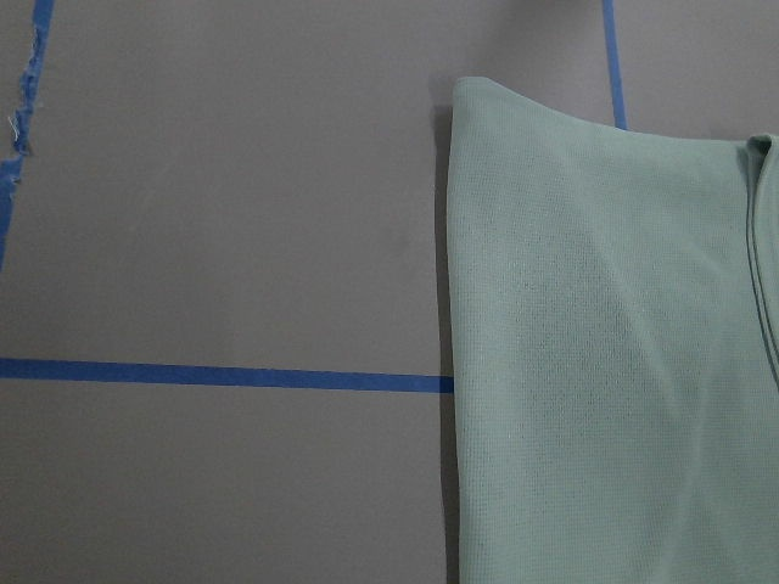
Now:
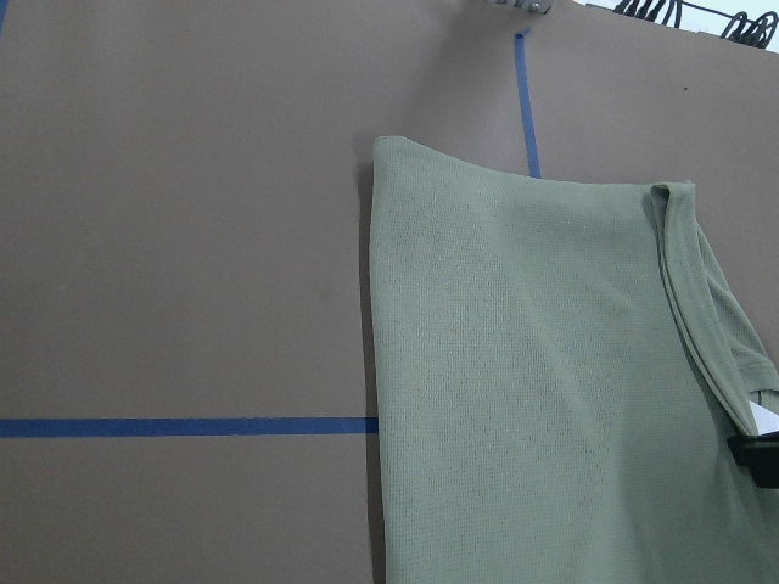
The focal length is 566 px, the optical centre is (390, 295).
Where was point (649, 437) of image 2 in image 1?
[733, 410]
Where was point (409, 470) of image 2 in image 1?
[486, 433]
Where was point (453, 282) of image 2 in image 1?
[534, 238]
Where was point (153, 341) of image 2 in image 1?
[225, 286]
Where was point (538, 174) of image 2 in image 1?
[624, 124]
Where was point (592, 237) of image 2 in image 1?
[680, 196]
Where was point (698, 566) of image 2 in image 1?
[778, 546]
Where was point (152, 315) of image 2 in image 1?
[223, 259]
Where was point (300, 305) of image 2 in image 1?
[374, 256]
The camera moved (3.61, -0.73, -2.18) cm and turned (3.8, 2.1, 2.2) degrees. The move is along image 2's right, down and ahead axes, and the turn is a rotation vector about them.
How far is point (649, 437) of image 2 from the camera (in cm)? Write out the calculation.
Match in image 1: (733, 410)
Lens distortion: small
Without the rotation = (733, 410) rotated by (-3.8, -2.1, -2.2) degrees = (715, 434)
Parallax in x = 715 - 649 = 66 px
Pixels from centre = 715 - 390 = 325 px
Depth = (focal length * move right - pixels from centre * move ahead) / parallax = (566 * 3.61 - 325 * (-2.18)) / 66 = (2043.26 - (-708.5)) / 66 = 2751.76 / 66 = 41.7 cm
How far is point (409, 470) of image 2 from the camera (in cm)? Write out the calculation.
Match in image 1: (486, 433)
Lens distortion: small
Without the rotation = (486, 433) rotated by (-3.8, -2.1, -2.2) degrees = (472, 469)
Parallax in x = 472 - 409 = 63 px
Pixels from centre = 472 - 390 = 82 px
Depth = (focal length * move right - pixels from centre * move ahead) / parallax = (566 * 3.61 - 82 * (-2.18)) / 63 = (2043.26 - (-178.76)) / 63 = 2222.02 / 63 = 35.3 cm
